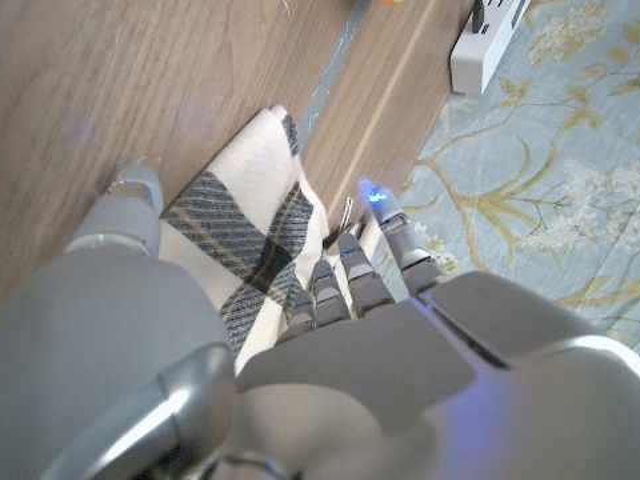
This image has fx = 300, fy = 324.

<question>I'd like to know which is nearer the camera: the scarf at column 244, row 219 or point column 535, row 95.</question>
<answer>The scarf at column 244, row 219.</answer>
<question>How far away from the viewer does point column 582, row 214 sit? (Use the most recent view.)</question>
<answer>379 mm.</answer>
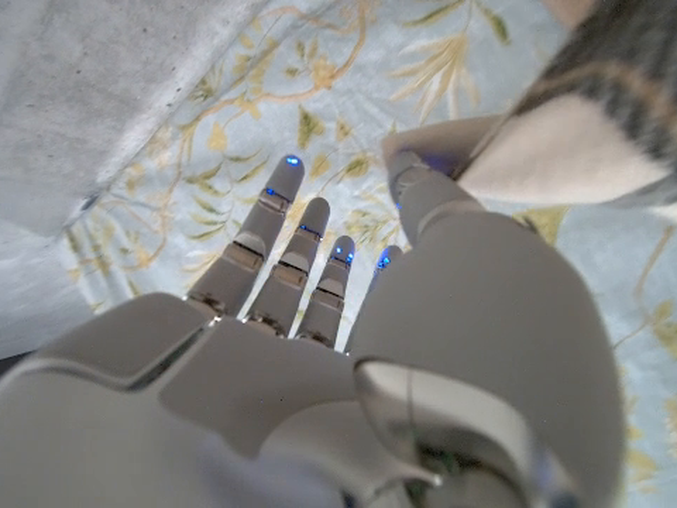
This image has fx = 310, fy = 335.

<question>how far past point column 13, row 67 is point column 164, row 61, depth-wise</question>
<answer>103 mm.</answer>
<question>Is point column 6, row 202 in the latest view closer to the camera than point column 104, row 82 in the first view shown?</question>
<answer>No.</answer>
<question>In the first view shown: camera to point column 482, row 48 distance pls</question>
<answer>403 mm.</answer>
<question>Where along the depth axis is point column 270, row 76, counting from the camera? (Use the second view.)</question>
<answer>470 mm.</answer>
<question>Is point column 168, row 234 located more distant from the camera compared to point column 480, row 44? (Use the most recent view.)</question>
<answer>Yes.</answer>
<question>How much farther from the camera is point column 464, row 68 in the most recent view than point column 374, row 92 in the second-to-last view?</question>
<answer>60 mm.</answer>
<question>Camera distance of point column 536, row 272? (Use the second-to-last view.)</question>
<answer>388 mm.</answer>
